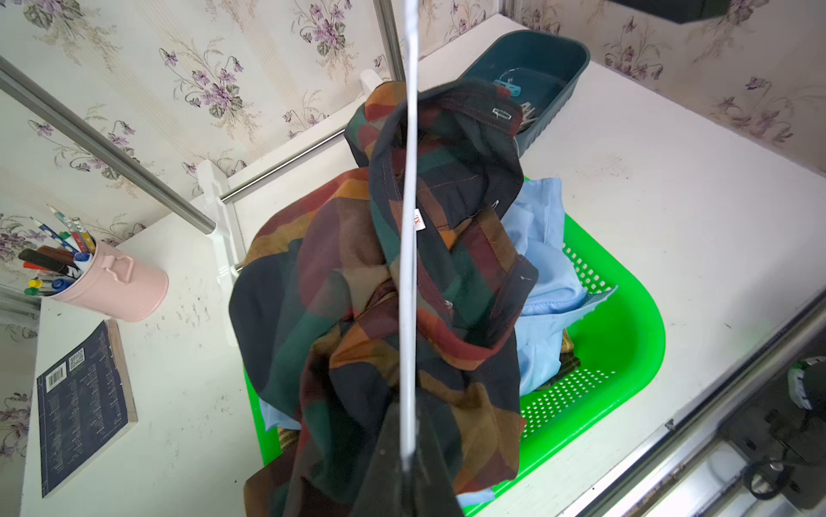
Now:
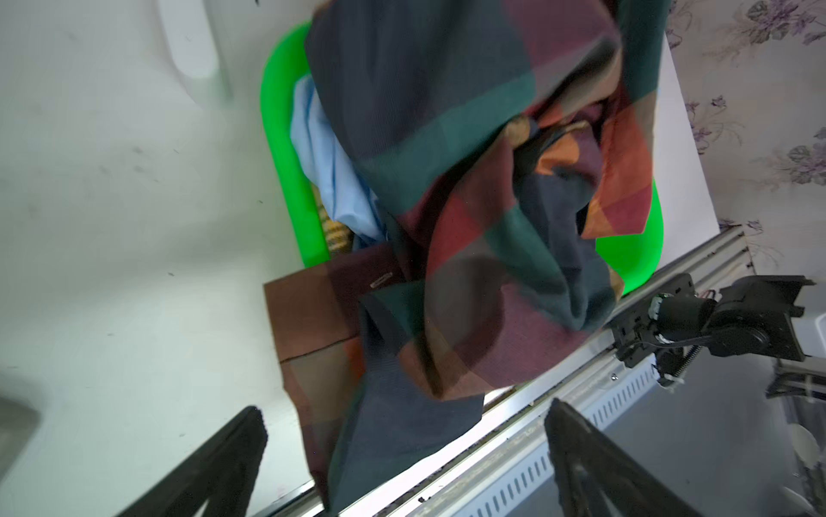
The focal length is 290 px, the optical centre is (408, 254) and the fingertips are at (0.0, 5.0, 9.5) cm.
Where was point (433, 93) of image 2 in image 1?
[274, 342]
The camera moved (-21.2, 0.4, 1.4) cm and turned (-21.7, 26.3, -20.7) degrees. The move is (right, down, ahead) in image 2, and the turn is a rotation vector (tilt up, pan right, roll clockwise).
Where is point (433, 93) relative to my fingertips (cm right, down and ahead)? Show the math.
Same point in image 1: (274, 342)
Lens distortion: small
Without the rotation = (274, 342) rotated by (21.7, -26.3, 20.7) degrees = (40, 136)
Disparity in x = 40 - 433 = -393 px
Pixels from centre = 40 - 408 = -368 px
Depth = (focal length * move right - pixels from centre * move ahead) / disparity = (290 * (-21.2) - (-368) * 1.4) / (-393) = (-6148 - (-515.2)) / (-393) = -5632.8 / (-393) = 14.3 cm
Right of the camera: about 1.2 cm
Down from the camera: about -7.4 cm
Offset = (right, down, depth) - fingertips = (1.2, -7.4, 14.3) - (0.0, 5.0, 9.5) = (1.2, -12.4, 4.8) cm
Is that point where the fingertips would close? no
